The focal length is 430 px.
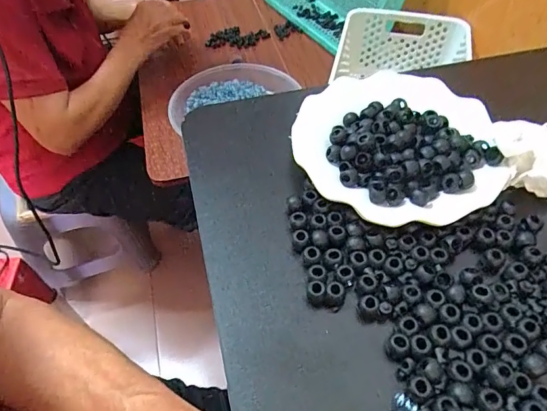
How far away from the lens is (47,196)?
872 millimetres

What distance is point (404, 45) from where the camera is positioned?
0.771m

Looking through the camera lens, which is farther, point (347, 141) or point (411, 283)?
point (347, 141)

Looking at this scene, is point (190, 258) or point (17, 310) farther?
point (190, 258)

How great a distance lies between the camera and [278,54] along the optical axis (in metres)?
0.937

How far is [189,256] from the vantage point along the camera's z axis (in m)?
1.137

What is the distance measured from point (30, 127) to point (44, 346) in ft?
1.848

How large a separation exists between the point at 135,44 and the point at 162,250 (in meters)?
0.543

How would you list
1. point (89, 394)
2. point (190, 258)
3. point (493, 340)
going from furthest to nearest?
point (190, 258) → point (493, 340) → point (89, 394)

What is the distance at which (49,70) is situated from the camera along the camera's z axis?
0.707m

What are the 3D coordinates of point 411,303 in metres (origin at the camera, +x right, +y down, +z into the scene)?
(0.095, 0.067, 0.292)

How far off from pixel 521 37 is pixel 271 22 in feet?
1.968

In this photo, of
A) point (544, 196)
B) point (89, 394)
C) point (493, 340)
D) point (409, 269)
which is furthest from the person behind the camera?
point (544, 196)

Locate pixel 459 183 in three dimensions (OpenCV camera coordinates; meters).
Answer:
(0.150, -0.018, 0.343)

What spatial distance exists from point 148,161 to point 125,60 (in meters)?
0.209

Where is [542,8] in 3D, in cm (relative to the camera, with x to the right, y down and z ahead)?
(35.4, -25.9, 55.8)

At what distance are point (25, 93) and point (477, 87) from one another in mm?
662

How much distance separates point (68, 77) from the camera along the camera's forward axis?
0.755 m

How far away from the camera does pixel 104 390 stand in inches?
9.63

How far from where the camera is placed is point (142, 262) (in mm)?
1132

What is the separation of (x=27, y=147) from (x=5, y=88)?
149 millimetres

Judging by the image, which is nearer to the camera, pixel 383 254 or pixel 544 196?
pixel 383 254

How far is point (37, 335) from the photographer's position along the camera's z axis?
0.916ft
